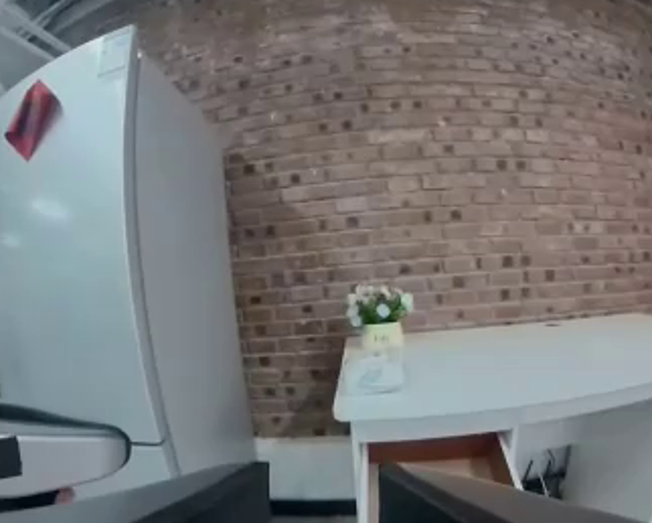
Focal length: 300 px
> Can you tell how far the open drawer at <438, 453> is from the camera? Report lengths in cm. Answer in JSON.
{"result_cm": 56.5}
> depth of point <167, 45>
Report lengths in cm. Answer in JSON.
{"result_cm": 114.6}
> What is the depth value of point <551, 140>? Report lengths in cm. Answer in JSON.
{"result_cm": 101.0}
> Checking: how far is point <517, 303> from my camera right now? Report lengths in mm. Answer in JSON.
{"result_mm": 1000}
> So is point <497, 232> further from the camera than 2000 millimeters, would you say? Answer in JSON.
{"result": false}
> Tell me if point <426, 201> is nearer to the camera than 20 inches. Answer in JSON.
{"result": false}
